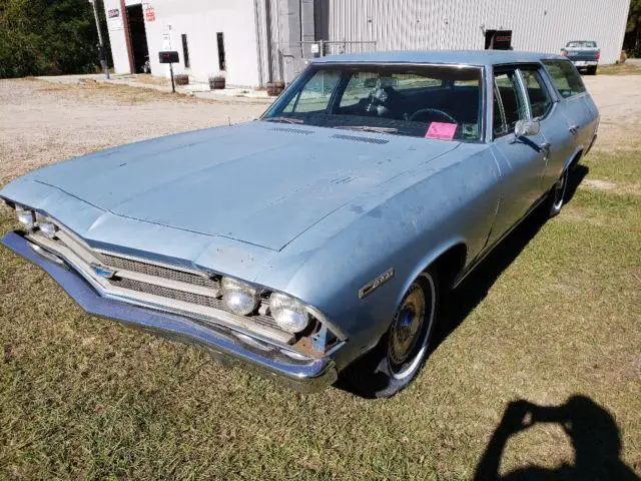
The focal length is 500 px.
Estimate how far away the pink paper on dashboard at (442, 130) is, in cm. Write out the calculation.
Opposite edges: (427, 130), (455, 132)
Real span ≈ 17.8 cm
Apparent span = √((455 − 427)² + (132 − 130)²) = 28 px
Distance = focal length × real span / apparent span = 500 × 17.8 / 28 = 317.9 cm
